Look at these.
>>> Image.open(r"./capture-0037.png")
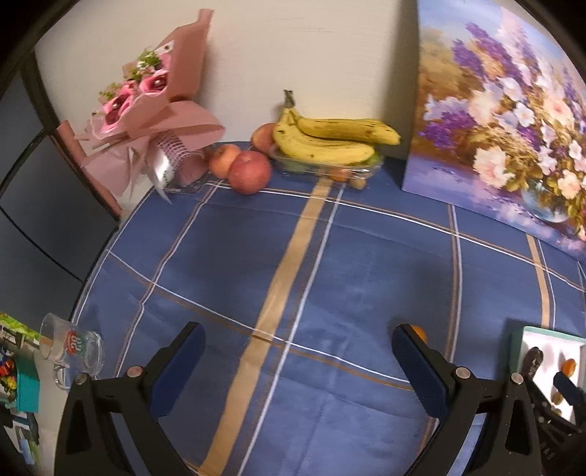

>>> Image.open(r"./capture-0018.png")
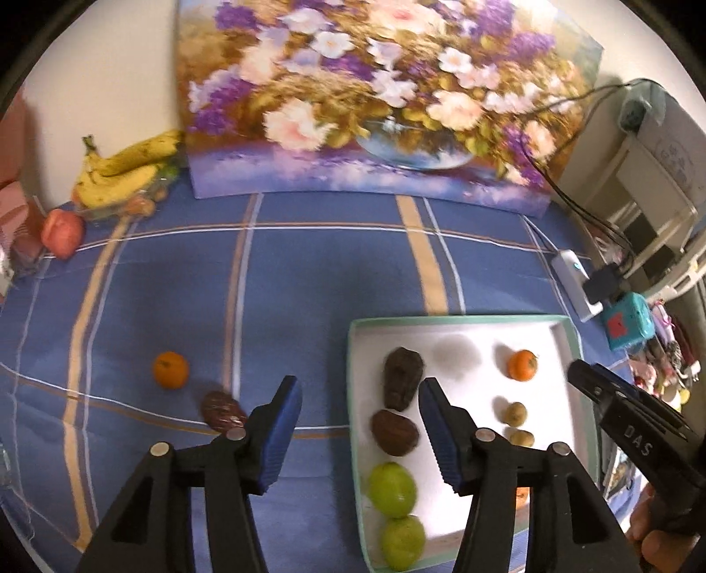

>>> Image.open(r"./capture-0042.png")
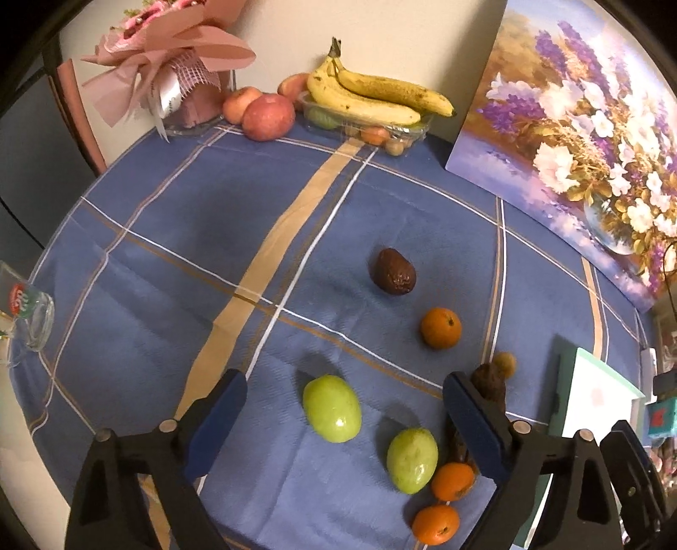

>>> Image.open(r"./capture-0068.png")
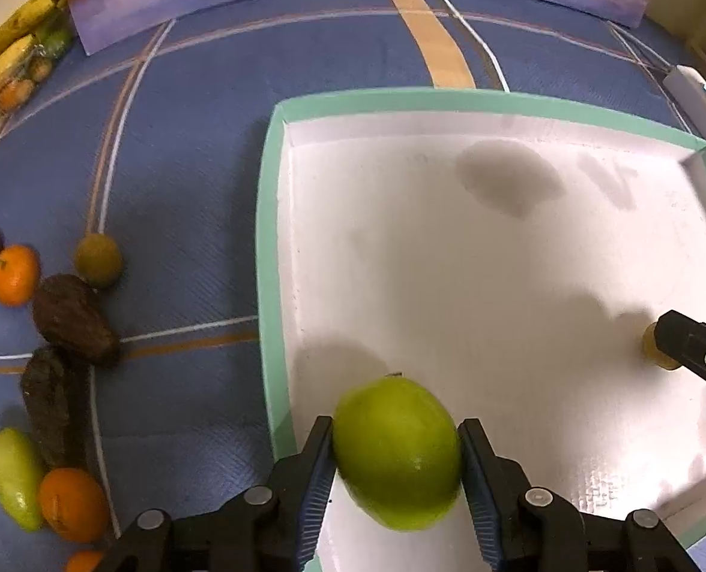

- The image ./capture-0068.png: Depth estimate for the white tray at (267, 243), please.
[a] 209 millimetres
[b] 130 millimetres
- [b]
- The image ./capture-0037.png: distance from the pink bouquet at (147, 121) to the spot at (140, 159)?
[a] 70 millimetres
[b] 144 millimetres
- [a]
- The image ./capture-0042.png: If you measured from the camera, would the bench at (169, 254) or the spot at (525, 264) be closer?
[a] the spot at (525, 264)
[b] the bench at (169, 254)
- [b]
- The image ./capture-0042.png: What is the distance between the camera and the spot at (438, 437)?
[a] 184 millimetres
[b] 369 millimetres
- [a]
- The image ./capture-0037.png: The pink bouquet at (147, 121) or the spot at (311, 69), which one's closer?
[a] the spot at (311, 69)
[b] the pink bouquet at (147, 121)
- [b]
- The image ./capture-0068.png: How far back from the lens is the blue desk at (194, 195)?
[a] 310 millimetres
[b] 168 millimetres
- [b]
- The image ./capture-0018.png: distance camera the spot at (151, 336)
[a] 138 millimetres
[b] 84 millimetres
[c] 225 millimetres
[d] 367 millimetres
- [c]
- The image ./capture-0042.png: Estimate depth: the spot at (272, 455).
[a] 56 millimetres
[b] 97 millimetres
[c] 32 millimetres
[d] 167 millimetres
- [d]
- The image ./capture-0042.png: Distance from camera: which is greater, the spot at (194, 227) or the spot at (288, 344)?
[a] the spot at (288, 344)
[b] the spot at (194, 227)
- [b]
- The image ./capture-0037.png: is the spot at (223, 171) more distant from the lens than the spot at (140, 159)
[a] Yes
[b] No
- [a]
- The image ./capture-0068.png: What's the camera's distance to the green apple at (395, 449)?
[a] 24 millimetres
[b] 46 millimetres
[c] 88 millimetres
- [c]
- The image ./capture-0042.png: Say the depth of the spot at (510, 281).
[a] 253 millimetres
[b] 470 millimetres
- [a]
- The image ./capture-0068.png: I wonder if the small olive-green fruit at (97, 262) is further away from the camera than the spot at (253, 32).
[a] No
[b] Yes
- [a]
